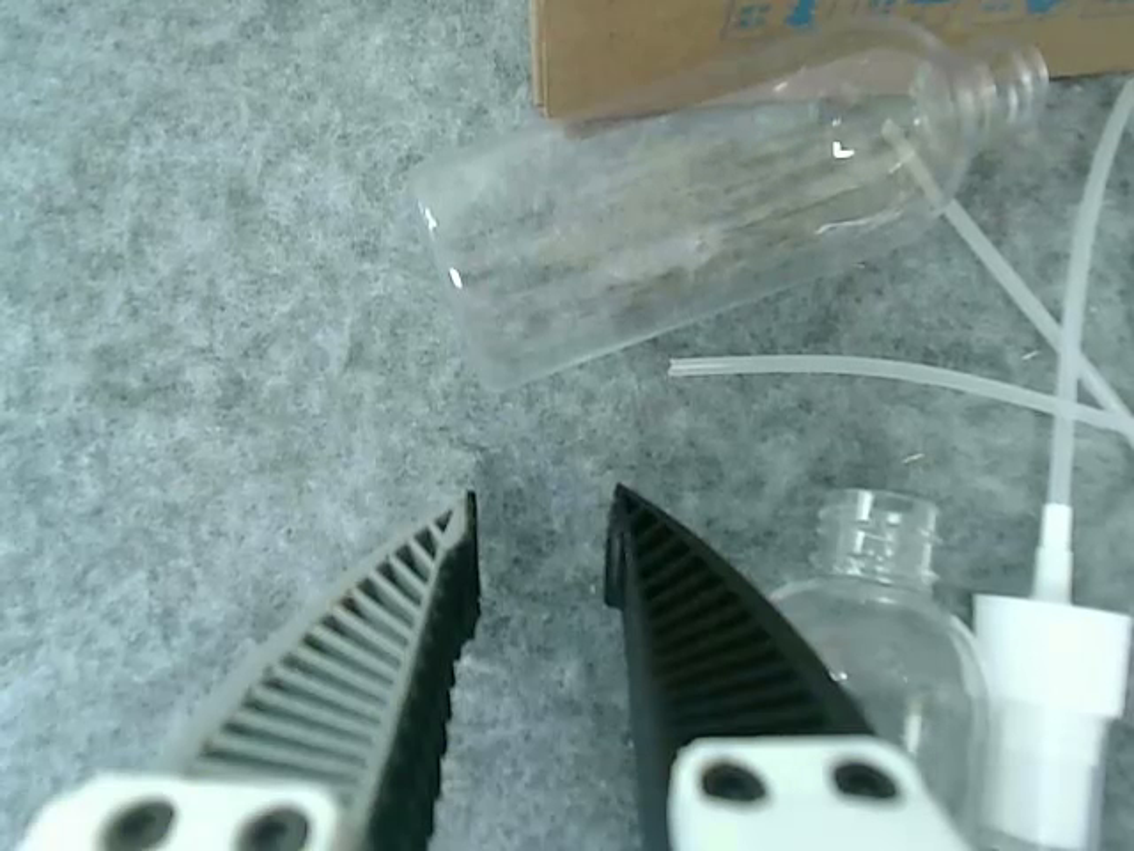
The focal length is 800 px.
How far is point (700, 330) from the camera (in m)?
0.173
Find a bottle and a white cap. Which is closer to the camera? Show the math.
Bottle: at (782, 163), depth ≈ 16.5 cm
White cap: at (1056, 656), depth ≈ 13.9 cm
Compare the depths: 13.9 < 16.5
Answer: white cap
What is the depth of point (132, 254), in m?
0.186
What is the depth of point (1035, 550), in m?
0.163
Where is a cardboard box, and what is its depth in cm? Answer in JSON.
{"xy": [596, 48], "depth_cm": 16.8}
